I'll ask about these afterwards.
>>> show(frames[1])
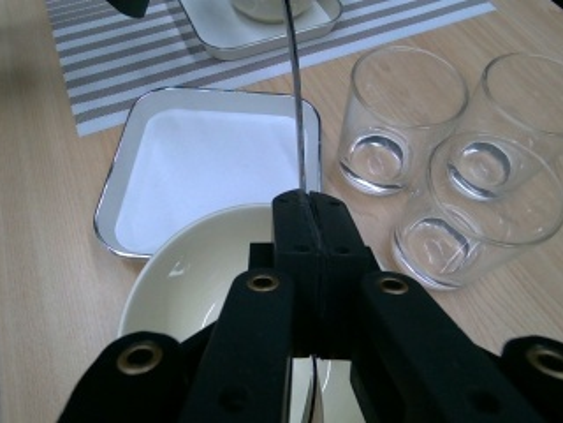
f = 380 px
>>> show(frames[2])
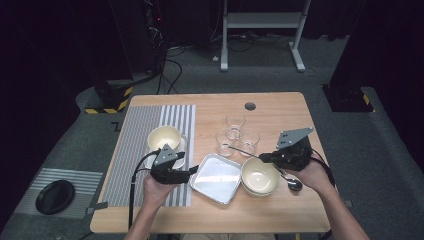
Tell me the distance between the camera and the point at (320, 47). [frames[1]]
38.0 cm

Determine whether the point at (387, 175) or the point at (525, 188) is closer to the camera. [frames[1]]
the point at (525, 188)

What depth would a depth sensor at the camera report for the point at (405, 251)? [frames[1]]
24.8 cm

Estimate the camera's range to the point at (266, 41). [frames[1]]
35.4 cm

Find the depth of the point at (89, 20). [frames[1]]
38.6 cm

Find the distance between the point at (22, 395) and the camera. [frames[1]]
21.8 cm

